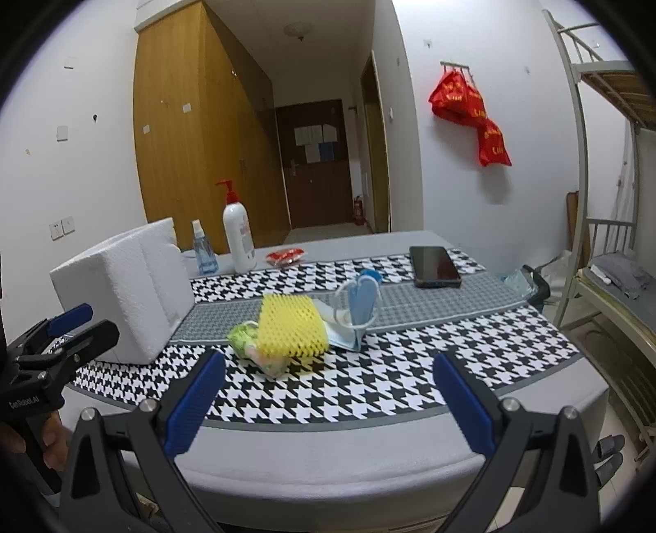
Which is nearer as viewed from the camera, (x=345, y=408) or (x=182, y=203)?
(x=345, y=408)

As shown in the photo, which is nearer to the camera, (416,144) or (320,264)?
(320,264)

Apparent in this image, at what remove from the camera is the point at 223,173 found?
1591 millimetres

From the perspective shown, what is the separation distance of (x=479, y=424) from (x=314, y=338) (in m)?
0.191

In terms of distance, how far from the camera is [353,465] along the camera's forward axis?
0.147 metres

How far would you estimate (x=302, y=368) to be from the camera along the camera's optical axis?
0.823ft

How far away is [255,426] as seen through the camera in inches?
7.32

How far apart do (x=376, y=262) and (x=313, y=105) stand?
12.598 feet

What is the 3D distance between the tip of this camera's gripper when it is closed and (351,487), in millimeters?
109

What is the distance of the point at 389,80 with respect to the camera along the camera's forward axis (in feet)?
4.516

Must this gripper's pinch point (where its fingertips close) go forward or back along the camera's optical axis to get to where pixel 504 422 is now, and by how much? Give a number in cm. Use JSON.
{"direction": "back", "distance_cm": 7.3}

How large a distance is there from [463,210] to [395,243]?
1052 millimetres

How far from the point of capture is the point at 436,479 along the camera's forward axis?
0.123m

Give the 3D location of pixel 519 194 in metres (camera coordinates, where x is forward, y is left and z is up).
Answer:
(1.254, -1.278, 0.570)

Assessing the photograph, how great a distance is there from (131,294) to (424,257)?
47.7 cm

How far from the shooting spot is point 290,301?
1.034 ft

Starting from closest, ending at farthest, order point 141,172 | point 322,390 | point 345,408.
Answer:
point 345,408, point 322,390, point 141,172

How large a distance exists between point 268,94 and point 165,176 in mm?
2515

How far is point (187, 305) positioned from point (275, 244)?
2716mm

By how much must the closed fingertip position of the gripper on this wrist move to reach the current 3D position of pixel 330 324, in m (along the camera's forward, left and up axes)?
(0.173, -0.001, -0.018)

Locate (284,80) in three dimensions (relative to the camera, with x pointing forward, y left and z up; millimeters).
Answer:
(3019, 702, 3155)

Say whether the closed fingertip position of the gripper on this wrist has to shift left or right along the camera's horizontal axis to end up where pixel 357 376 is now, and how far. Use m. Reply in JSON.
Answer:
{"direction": "right", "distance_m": 0.027}

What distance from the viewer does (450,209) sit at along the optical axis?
1330mm

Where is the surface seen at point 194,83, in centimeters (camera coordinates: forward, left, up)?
(107.0, 86.5, 125.6)

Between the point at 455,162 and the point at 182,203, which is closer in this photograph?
the point at 455,162

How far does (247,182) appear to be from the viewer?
212.5 cm

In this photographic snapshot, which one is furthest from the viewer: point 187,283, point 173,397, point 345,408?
point 187,283
